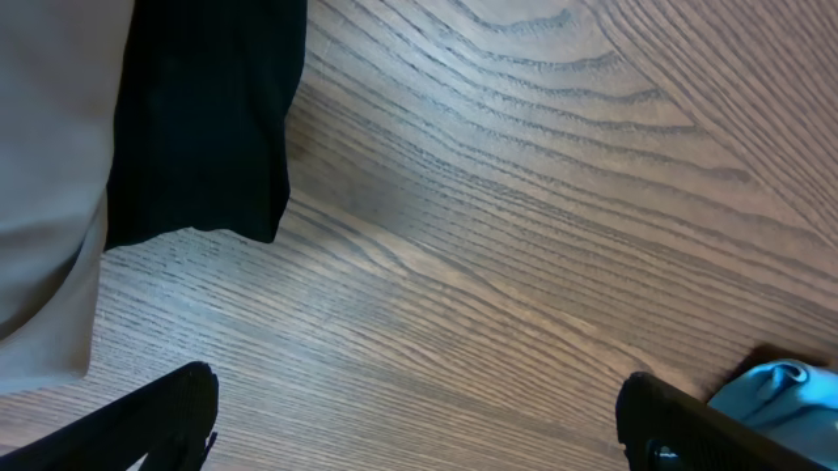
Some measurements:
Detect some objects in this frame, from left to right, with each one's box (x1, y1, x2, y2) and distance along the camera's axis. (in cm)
- beige cloth: [0, 0, 132, 392]; 7.1 cm
- black cloth: [107, 0, 306, 249]; 10.4 cm
- light blue cloth: [708, 360, 838, 471]; 28.0 cm

